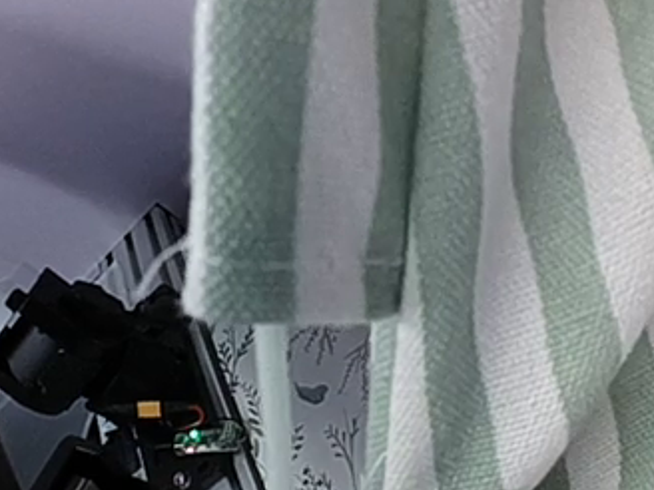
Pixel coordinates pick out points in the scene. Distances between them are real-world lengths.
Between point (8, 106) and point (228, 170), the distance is 559mm.
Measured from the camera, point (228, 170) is 72mm away.
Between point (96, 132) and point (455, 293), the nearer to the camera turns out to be point (455, 293).
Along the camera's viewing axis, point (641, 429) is 101mm out.
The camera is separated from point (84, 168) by 613mm.
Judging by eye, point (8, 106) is 548mm from the camera.
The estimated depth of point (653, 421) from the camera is 100mm.
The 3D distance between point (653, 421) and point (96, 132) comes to 578mm.
